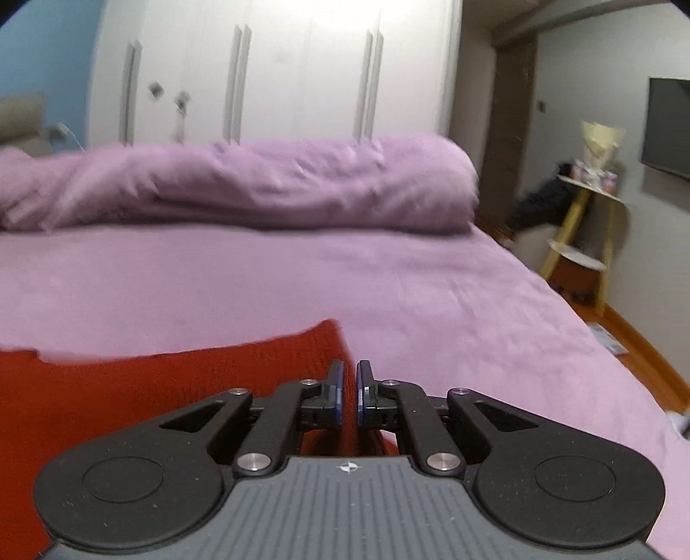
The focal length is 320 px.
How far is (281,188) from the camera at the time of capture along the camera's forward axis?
22.94 inches

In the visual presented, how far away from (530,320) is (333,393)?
1.156ft

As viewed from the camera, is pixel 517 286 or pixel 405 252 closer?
pixel 517 286

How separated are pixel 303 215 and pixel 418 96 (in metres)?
1.550

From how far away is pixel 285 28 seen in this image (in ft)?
4.620

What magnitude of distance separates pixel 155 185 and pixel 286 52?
4.991 ft

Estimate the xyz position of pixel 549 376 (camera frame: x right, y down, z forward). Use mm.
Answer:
(199, 84, 267)

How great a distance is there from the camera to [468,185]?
0.626 m

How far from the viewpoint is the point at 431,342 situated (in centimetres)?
31.0

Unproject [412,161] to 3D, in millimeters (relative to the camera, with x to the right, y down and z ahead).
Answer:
(137, -279, 639)

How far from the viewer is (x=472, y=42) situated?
8.478ft

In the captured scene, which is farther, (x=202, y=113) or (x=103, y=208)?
(x=202, y=113)

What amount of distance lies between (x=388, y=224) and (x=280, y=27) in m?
1.708

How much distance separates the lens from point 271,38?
4.711ft

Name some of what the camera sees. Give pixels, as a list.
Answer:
- sweater [172, 387]

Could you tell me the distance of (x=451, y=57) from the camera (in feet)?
4.975

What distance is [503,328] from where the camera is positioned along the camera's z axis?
1.113 feet

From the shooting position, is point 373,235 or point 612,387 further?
point 373,235
